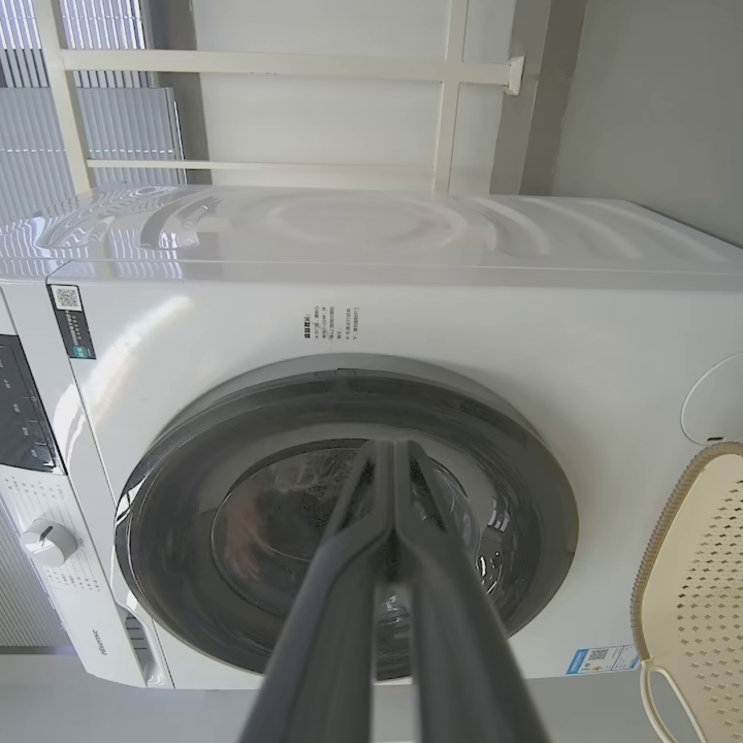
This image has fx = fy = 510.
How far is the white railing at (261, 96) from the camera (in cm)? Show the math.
Physical span ≈ 82.4 cm
Edges: (53, 96), (458, 96)
Apparent span = 458 - 53 = 405 px
Depth = focal length · physical span / apparent span = 510 · 82.4 / 405 = 103.8 cm
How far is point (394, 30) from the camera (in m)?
1.014
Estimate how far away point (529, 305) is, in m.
0.410
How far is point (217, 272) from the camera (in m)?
0.407
